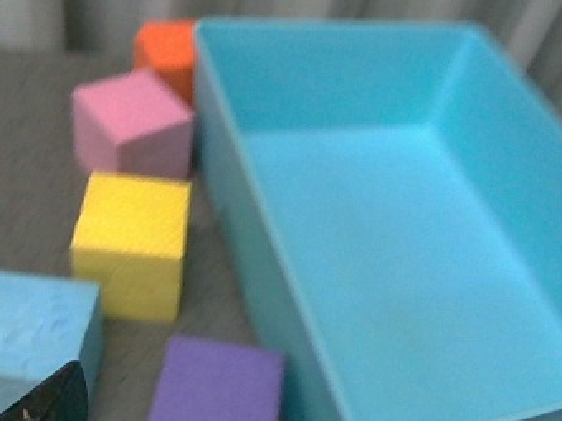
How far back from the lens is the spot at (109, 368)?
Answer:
It's roughly 37.0cm from the lens.
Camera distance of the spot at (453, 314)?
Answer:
Around 44.8cm.
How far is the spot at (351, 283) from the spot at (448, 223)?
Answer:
Somewhere around 11.3cm.
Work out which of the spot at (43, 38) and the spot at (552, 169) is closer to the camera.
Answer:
The spot at (552, 169) is nearer.
